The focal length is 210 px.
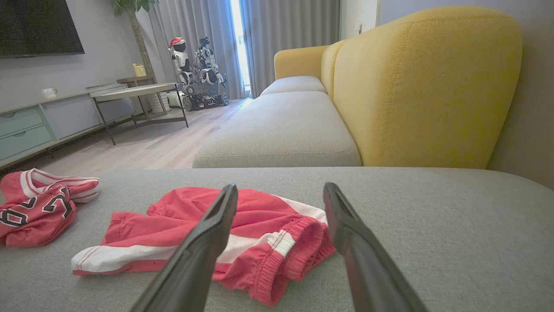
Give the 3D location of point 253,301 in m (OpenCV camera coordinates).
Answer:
(-0.025, 0.132, 0.218)

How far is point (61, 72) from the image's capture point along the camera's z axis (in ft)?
6.812

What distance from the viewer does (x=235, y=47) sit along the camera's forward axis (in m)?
3.450

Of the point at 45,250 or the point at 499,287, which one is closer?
the point at 499,287

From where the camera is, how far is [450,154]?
536 millimetres

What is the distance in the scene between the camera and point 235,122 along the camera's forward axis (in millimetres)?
931

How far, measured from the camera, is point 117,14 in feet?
8.771

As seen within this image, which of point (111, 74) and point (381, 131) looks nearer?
point (381, 131)

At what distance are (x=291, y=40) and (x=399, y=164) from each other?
3433 mm

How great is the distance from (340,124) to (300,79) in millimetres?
1619

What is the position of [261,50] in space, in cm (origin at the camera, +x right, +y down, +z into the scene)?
(-26.2, -199.9, 343.7)

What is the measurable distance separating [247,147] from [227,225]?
62.0 cm

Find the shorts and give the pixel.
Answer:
(173,225)

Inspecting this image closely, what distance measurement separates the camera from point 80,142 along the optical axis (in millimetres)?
2267

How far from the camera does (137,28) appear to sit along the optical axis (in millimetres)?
2887

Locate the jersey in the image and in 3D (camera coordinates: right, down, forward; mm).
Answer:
(39, 204), at (-398, 51, 337)

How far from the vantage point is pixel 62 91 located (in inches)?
82.43

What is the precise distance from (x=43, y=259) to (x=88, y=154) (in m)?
2.112

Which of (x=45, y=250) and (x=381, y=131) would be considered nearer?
(x=45, y=250)
